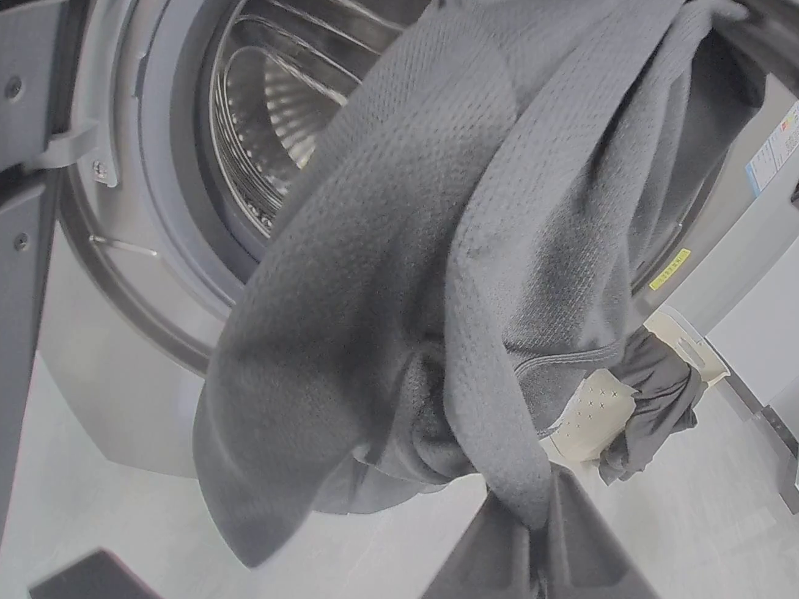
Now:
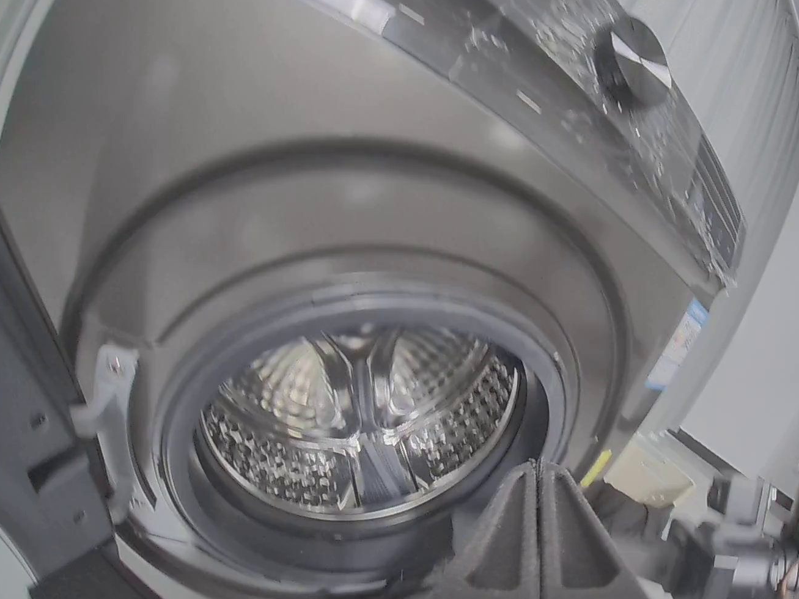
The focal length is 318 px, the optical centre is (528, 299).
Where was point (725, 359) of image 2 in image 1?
[768, 279]
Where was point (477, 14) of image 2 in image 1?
out of view
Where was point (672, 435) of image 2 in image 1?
[703, 338]
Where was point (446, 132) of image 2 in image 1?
out of view
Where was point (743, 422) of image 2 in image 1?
[771, 346]
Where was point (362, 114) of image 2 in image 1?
out of view
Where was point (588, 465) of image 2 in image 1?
[663, 262]
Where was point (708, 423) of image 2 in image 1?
[736, 338]
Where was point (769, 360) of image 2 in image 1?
out of view
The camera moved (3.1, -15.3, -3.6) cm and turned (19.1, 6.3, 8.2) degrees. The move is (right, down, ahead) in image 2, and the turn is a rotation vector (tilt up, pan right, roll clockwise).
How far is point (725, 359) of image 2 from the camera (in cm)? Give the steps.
Match in image 1: (768, 279)
Lens distortion: too large to triangulate
Depth by eye ≈ 218.3 cm
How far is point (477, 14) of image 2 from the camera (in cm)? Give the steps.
Match in image 1: out of view, so can't triangulate
Depth by eye ≈ 11.6 cm
